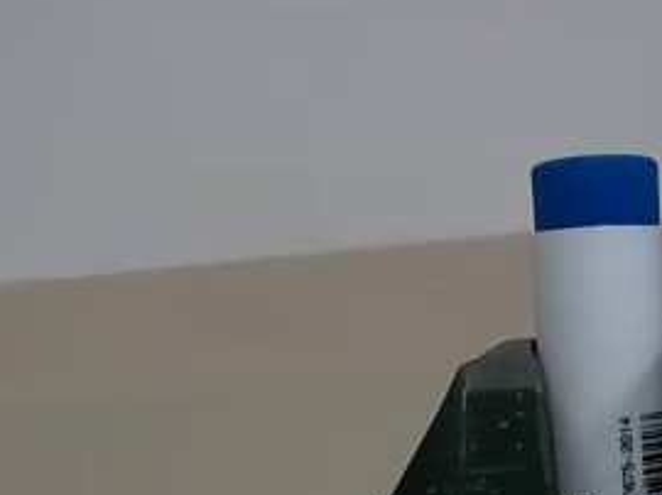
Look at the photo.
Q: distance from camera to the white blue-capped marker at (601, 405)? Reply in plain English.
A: The white blue-capped marker at (601, 405) sits 8.5cm from the camera.
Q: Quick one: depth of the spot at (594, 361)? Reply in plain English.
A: Relative to the camera, the spot at (594, 361) sits at a depth of 8.5cm.
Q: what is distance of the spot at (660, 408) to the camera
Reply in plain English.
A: Measured from the camera, the spot at (660, 408) is 8.5cm away.
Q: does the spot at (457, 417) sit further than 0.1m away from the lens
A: no
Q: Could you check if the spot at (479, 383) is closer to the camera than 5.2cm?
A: no
